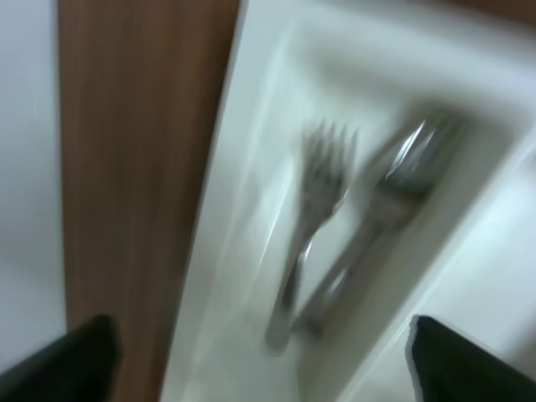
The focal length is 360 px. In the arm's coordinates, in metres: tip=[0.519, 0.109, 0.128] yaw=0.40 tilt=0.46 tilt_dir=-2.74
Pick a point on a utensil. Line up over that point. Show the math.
Utensil: pixel (424, 144)
Where the gripper would land: (364, 175)
Offset right in the picture ≈ 0.027 m
Offset up in the picture ≈ 0.021 m
Picture right, in the arm's axes = (cos(yaw), sin(yaw)) = (cos(0.40), sin(0.40)) = (0.921, 0.389)
Picture up, in the arm's axes = (-sin(yaw), cos(yaw)) = (-0.389, 0.921)
Move = offset right · picture right + offset up · picture up = 0.027 · (0.921, 0.389) + 0.021 · (-0.389, 0.921) = (0.017, 0.030) m
Target = tip + move = (0.519, 0.109) + (0.017, 0.030) = (0.536, 0.139) m
Length of the move = √(0.017² + 0.030²) = 0.034 m
Lined up already (within 0.02 m)? 0.034 ≥ 0.02, so no
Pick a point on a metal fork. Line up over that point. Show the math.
Metal fork: pixel (327, 150)
Where the gripper would land: (364, 175)
Offset right in the picture ≈ -0.021 m
Offset up in the picture ≈ 0.012 m
Picture right, in the arm's axes = (cos(yaw), sin(yaw)) = (cos(0.40), sin(0.40)) = (0.921, 0.389)
Picture up, in the arm's axes = (-sin(yaw), cos(yaw)) = (-0.389, 0.921)
Move = offset right · picture right + offset up · picture up = -0.021 · (0.921, 0.389) + 0.012 · (-0.389, 0.921) = (-0.024, 0.003) m
Target = tip + move = (0.519, 0.109) + (-0.024, 0.003) = (0.495, 0.112) m
Length of the move = √((-0.024)² + 0.003²) = 0.024 m
Lined up already (within 0.02 m)? 0.024 ≥ 0.02, so no
